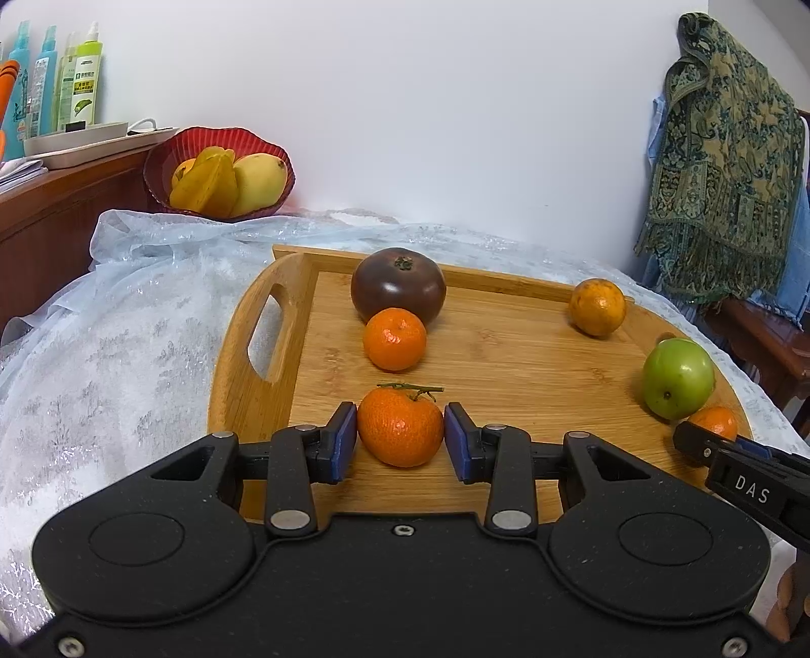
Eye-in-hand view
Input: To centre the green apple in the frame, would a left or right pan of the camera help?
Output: Right
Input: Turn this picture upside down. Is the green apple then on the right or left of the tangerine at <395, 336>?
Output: Left
